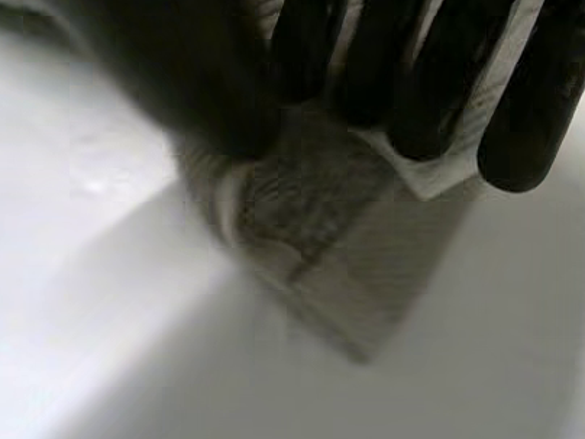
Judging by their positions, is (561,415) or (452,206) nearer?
(561,415)

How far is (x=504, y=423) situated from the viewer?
0.305 ft

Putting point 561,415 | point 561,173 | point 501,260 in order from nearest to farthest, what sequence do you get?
point 561,415 → point 501,260 → point 561,173

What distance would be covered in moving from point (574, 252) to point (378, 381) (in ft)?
0.188

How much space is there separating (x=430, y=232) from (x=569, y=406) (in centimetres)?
4.4

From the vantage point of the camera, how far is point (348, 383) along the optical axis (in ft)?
0.326

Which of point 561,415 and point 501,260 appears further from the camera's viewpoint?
point 501,260

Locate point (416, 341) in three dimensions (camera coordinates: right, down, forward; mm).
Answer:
(23, 22, 105)

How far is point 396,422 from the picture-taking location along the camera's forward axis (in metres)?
0.094

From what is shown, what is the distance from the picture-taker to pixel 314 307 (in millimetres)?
111

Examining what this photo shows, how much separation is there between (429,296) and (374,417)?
2.8 centimetres

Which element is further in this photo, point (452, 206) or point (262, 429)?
point (452, 206)

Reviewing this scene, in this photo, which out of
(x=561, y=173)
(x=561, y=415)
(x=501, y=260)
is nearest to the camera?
(x=561, y=415)

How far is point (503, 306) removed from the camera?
0.111 m

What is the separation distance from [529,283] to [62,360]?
91 mm

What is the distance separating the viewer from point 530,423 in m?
0.093

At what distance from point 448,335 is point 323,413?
2.7cm

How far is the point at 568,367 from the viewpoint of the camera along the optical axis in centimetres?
10.1

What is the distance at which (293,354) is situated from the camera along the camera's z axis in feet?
0.347

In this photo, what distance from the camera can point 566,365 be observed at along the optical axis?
0.101 metres

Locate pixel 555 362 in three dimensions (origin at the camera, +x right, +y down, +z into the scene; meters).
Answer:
(0.048, 0.026, 0.102)

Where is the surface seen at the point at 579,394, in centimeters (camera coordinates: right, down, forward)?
(5.0, 3.0, 9.7)

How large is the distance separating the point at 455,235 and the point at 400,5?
55 millimetres
